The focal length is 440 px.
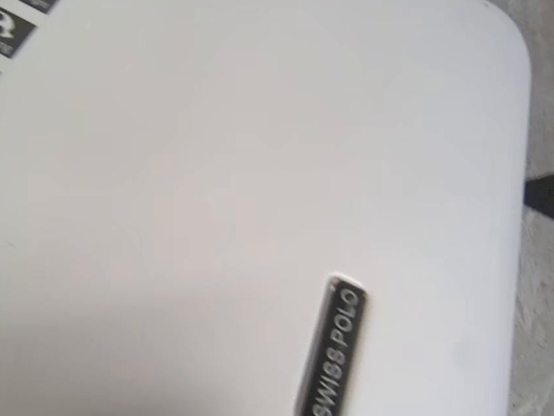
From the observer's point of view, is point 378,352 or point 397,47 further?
point 397,47

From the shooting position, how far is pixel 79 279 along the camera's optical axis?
133 mm

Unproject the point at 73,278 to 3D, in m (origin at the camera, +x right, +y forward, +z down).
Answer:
(-0.067, 0.133, 0.021)

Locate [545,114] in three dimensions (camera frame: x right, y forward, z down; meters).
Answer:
(0.304, 0.667, -0.094)

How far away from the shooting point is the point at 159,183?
0.532ft

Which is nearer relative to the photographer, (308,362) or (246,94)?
(308,362)

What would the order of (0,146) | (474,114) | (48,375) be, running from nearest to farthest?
(48,375) → (0,146) → (474,114)

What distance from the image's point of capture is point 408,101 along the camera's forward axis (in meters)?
0.234

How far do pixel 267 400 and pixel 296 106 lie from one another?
11.8 cm

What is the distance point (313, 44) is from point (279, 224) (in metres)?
0.092

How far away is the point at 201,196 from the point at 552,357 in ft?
1.548

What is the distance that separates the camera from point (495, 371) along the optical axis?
0.186 m

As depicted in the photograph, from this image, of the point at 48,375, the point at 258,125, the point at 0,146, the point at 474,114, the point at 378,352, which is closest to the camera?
the point at 48,375

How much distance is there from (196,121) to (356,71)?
8.4cm

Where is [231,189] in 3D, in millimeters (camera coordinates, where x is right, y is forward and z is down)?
(-19, 174, -6)

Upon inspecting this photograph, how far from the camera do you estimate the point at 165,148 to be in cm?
17.1

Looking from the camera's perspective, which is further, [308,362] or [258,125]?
[258,125]

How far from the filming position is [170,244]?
153 millimetres

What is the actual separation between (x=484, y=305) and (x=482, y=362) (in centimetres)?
2.3

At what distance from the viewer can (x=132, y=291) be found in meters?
0.139

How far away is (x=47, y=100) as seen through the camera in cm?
16.0

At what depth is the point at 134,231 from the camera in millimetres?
149

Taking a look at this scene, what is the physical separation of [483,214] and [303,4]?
0.396ft
